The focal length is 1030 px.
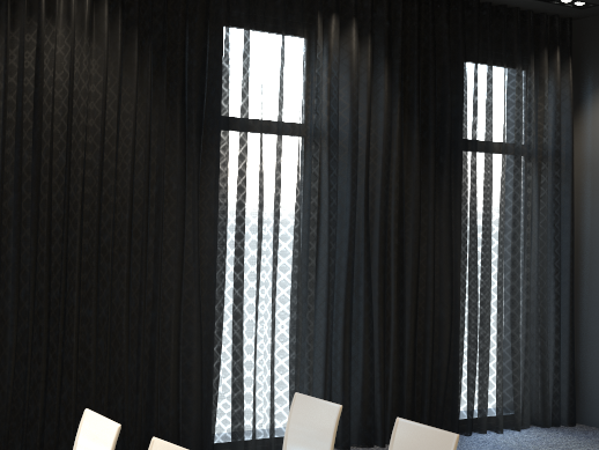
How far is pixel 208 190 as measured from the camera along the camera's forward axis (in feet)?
22.9

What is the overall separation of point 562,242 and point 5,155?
188 inches

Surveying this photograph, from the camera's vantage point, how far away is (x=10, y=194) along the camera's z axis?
20.2ft

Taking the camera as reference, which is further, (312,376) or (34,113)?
(312,376)

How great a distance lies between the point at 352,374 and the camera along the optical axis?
7.59 meters

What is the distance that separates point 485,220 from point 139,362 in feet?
10.3

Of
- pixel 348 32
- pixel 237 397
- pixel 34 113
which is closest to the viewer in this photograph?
pixel 34 113

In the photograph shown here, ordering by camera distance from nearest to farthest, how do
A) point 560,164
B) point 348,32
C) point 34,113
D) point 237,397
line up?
1. point 34,113
2. point 237,397
3. point 348,32
4. point 560,164

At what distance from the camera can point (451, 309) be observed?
791 cm

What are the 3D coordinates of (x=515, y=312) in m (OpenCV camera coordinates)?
(1.74, 0.71, 8.33)

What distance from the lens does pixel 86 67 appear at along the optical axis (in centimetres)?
635

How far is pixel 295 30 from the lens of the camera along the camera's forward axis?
285 inches

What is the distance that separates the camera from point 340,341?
744 centimetres

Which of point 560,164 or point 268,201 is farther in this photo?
point 560,164

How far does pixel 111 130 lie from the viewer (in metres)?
6.52

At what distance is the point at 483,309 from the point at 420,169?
1285mm

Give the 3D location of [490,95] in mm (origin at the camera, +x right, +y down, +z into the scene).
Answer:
(1538, -1042, 8206)

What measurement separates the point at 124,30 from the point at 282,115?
4.11ft

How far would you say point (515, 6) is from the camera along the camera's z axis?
8.53m

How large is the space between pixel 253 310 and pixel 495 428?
2.47 meters

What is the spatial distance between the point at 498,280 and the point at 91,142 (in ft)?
11.6

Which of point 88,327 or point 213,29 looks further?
point 213,29

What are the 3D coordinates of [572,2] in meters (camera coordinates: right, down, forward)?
(2.26, -1.84, 8.41)
